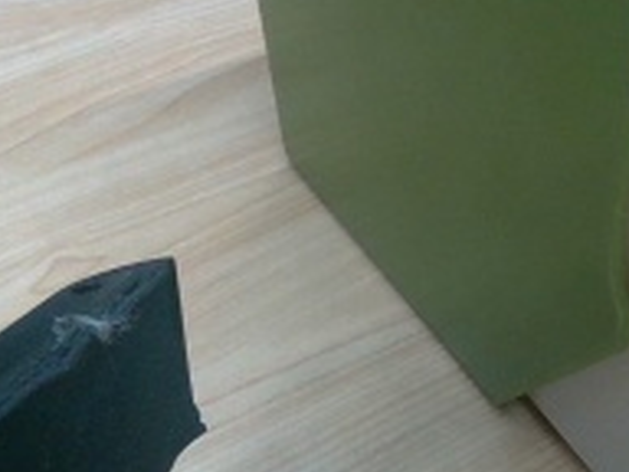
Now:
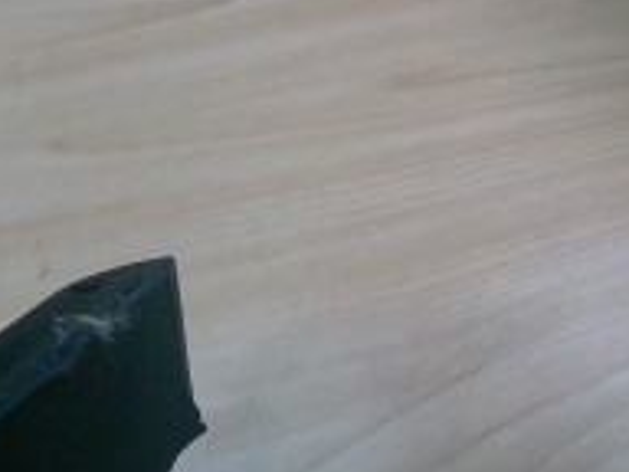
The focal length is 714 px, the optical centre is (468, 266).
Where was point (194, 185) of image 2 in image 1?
out of view
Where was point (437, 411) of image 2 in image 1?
out of view
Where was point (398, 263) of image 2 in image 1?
out of view
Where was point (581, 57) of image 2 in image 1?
[218, 387]
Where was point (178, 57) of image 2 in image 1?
out of view
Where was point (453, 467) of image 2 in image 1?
out of view
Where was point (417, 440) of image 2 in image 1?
out of view
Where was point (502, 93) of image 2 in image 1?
hidden
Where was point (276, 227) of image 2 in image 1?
out of view
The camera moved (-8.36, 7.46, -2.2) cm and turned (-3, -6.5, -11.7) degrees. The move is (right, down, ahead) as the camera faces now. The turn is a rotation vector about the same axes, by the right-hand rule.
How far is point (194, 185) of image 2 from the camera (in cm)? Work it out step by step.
In image 1: out of view, so can't triangulate
Estimated depth ~ 17.6 cm
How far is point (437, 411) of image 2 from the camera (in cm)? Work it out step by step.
In image 1: out of view, so can't triangulate
Estimated depth ~ 14.8 cm
